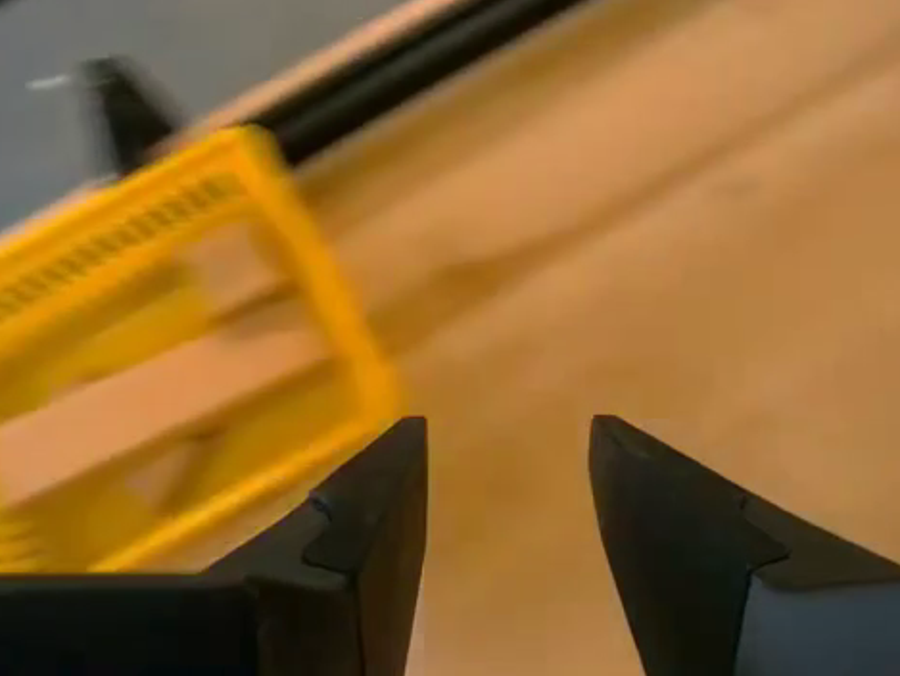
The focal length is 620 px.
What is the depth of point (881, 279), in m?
0.23
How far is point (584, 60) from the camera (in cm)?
26.2
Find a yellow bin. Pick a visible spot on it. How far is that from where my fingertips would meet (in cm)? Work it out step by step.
Where the fingertips would meet: at (516, 449), depth ≈ 11.0 cm
Yellow bin: at (73, 298), depth ≈ 22.8 cm
Forward = object depth - fingertip depth = 22.8 - 11.0 = 11.8 cm
Right of the fingertips ≈ -15.2 cm
Down from the fingertips ≈ -3.4 cm
Total distance = sqrt(forward^2 + right^2 + down^2) = sqrt(11.8^2 + (-15.2)^2 + (-3.4)^2) = 19.5 cm
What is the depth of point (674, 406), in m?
0.23
